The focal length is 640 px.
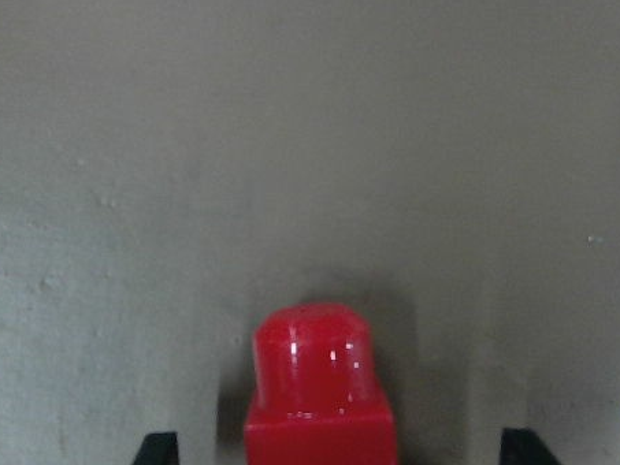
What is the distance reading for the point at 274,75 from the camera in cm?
15.8

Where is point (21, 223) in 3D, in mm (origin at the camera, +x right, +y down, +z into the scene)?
(-74, -2, 160)

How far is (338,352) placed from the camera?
138 mm

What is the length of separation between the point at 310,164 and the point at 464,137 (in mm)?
39

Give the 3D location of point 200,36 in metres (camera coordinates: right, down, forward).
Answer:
(-0.027, -0.049, 0.157)

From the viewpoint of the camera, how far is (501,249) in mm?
160

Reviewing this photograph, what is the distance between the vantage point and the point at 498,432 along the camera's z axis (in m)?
0.163

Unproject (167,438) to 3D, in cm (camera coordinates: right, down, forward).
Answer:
(-3.3, 4.7, 14.5)

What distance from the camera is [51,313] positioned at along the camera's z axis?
0.531 feet

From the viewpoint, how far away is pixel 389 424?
5.22 inches

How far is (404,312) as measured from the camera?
0.529ft

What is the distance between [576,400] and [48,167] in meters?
0.146

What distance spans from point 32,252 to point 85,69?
49 mm

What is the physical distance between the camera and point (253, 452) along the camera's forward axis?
13.2 cm

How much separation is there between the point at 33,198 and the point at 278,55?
7.2 cm

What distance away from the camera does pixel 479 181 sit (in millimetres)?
159

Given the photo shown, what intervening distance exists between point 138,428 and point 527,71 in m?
0.133

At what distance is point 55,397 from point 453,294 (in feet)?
0.345
